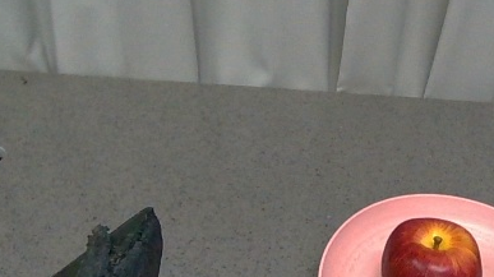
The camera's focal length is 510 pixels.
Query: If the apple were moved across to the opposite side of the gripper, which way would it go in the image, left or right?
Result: left
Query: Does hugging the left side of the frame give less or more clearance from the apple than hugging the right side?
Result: more
